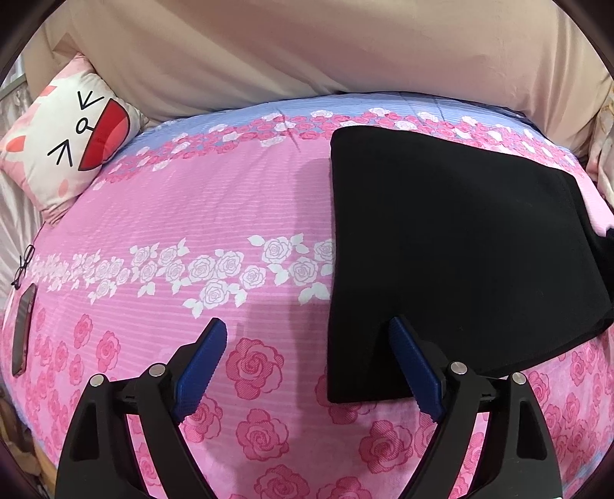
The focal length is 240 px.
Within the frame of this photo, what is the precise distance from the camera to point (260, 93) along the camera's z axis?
39.8cm

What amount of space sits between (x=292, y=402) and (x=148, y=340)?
0.118 metres

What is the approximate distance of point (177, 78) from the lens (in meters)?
0.340

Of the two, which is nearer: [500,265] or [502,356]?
[502,356]

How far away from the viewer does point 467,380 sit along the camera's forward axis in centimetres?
6.2

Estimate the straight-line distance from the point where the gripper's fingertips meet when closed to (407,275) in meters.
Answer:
0.065

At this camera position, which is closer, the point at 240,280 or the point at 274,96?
the point at 240,280

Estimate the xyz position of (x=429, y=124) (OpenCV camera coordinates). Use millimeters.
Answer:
(204, -227, 318)

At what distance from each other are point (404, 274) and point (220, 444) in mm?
151

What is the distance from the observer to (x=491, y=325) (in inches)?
4.38

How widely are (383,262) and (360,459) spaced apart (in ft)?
0.381

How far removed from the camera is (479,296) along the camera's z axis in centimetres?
12.1

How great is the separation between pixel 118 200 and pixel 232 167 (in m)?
0.206

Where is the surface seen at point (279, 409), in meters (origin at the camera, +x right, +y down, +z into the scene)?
(-0.016, 0.085, 0.118)

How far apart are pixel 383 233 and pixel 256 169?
18.1cm

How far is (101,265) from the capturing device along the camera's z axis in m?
0.202

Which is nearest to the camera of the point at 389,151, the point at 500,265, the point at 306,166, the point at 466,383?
the point at 466,383

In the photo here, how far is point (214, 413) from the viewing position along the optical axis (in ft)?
0.385

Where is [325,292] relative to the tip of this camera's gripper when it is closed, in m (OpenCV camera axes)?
(0.013, -0.014, 0.031)

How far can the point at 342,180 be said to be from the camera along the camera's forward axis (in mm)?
180

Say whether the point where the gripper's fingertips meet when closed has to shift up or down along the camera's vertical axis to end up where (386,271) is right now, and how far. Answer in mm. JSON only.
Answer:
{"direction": "up", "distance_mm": 29}

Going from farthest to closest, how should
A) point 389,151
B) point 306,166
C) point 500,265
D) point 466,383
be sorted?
point 306,166, point 389,151, point 500,265, point 466,383

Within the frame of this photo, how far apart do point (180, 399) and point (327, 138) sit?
12.79 inches

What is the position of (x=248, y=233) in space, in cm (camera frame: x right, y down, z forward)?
(-5.0, -2.3, 20.0)

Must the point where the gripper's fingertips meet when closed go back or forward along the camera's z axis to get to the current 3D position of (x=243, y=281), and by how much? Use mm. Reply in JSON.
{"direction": "forward", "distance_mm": 42}

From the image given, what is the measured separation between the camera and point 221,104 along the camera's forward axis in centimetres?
42.2

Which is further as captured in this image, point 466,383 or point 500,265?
point 500,265
